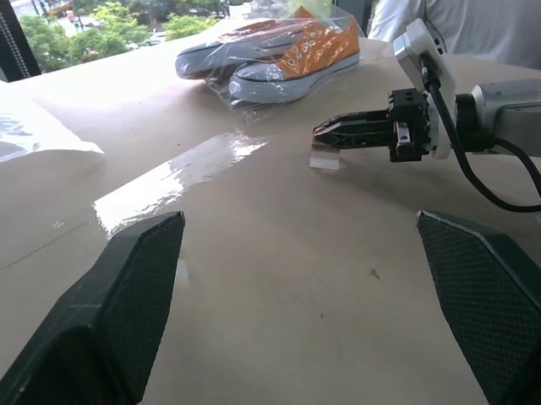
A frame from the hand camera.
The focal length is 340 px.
**How far off is the coin @ (319, 130) from whoever took this picture?**
It's about 31.8 cm away.

**How much distance separates the camera from the surface at (54, 271)?**
Somewhere near 21.3 cm.

**Is the camera closer to the surface at (338, 282) than to the surface at (108, 64)? True or false?**
True

